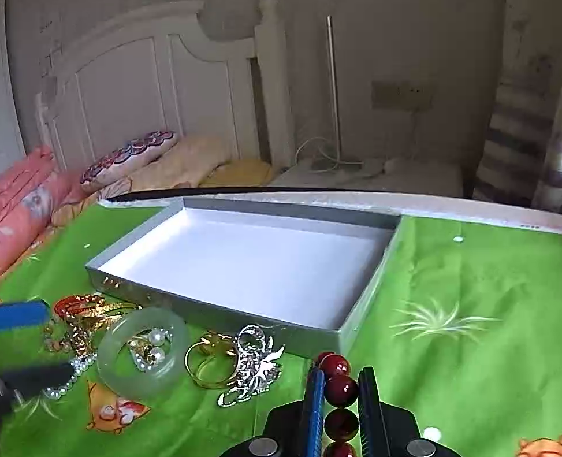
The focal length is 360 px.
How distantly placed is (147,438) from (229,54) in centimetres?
116.1

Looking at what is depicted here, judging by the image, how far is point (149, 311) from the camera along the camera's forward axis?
0.877 feet

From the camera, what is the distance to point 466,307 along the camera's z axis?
0.243 meters

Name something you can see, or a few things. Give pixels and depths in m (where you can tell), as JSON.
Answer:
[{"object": "green bedspread", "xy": [510, 373], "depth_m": 0.179}, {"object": "white-floored tray", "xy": [221, 304]}, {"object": "gold bangle", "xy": [207, 367]}, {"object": "red bead bracelet", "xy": [341, 390]}, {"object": "silver brooch", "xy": [256, 367], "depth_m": 0.214}]

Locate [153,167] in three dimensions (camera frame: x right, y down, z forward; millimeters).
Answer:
(-398, -198, 1056)

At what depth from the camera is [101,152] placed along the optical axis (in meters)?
1.554

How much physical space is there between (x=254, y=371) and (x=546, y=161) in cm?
51.4

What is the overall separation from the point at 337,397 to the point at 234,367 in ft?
0.464

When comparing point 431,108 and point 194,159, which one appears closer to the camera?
point 431,108

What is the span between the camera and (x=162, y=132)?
118.3 centimetres

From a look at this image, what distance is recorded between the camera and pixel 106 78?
1345 millimetres

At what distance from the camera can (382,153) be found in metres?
1.067

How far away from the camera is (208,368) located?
235 millimetres

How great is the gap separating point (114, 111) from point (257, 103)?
0.726 meters

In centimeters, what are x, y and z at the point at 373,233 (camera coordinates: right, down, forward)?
(9.3, 0.4, 34.9)

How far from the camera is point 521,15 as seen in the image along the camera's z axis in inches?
19.97

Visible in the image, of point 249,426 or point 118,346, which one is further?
point 118,346

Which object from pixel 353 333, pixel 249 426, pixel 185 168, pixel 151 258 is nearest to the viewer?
pixel 249 426
